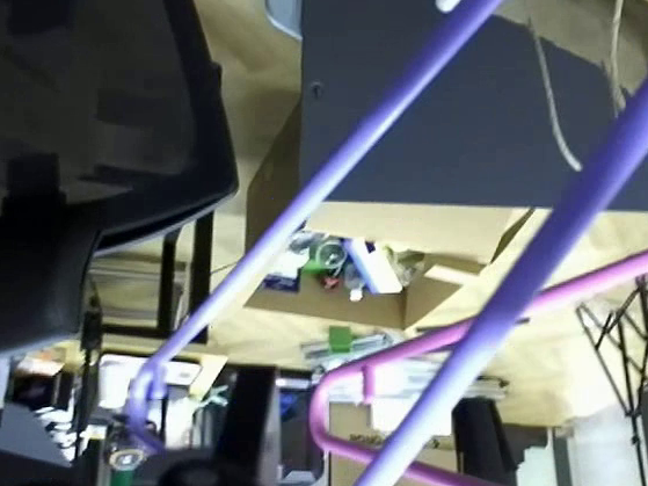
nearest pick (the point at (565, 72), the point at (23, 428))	point at (565, 72)
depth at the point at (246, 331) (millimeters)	3316
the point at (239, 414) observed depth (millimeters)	135
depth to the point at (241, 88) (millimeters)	2278
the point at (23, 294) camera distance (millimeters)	869
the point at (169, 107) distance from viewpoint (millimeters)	930
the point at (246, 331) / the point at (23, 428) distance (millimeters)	1404
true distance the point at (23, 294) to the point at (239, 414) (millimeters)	790
